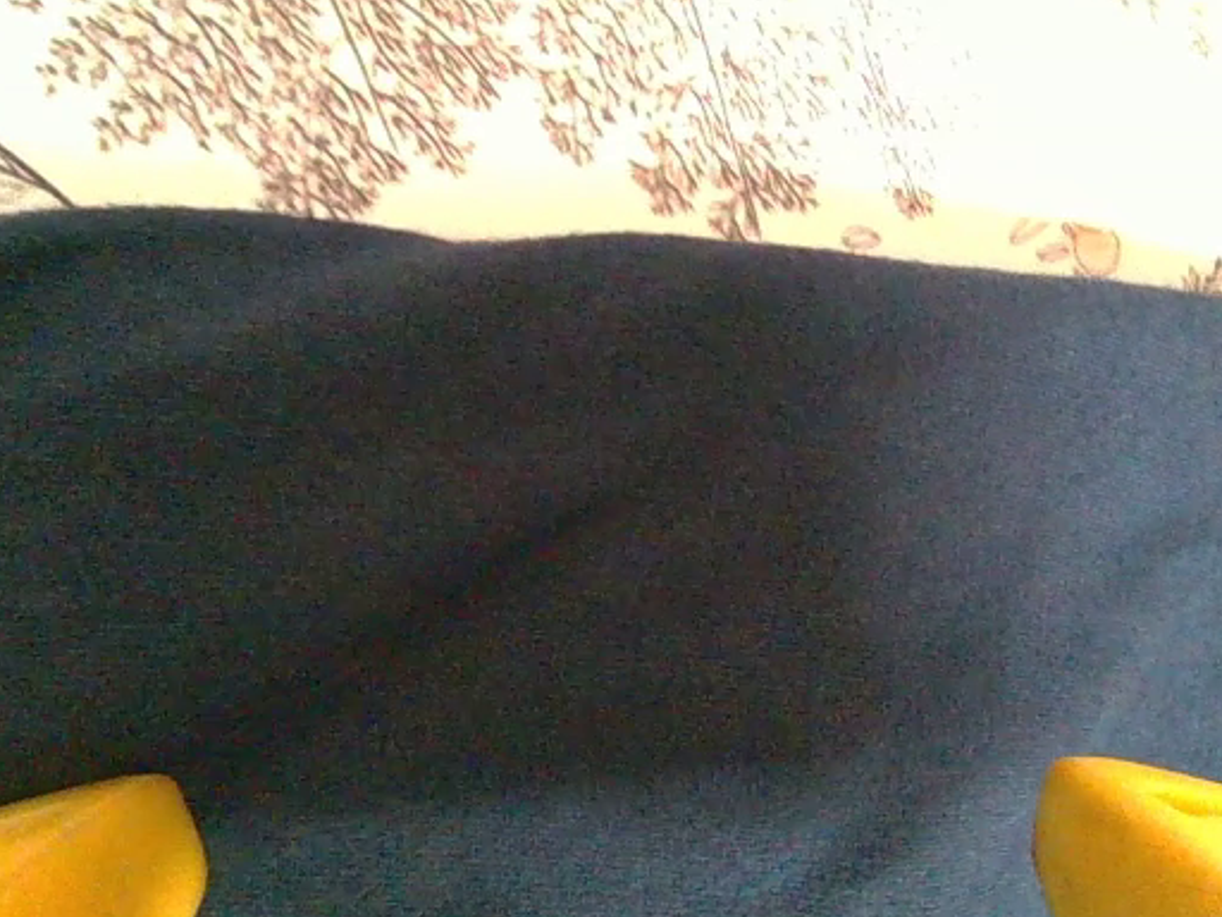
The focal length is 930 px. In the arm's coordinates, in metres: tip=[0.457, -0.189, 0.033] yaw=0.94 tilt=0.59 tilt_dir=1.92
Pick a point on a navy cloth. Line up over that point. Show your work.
Navy cloth: pixel (581, 512)
Going straight down, the gripper lands at: (573, 781)
Gap right in the image ≈ 0.002 m
Gap up in the image ≈ 0.030 m
Image right, in the arm's axes = (cos(yaw), sin(yaw)) = (cos(0.94), sin(0.94)) = (0.590, 0.808)
Image up, in the arm's axes = (-sin(yaw), cos(yaw)) = (-0.808, 0.590)
Move = gap right · image right + gap up · image up = 0.002 · (0.590, 0.808) + 0.030 · (-0.808, 0.590) = (-0.023, 0.019) m
Target = tip + move = (0.457, -0.189) + (-0.023, 0.019) = (0.434, -0.170) m
Length of the move = √((-0.023)² + 0.019²) = 0.030 m
Lined up already (within 0.02 m)? 0.030 ≥ 0.02, so no
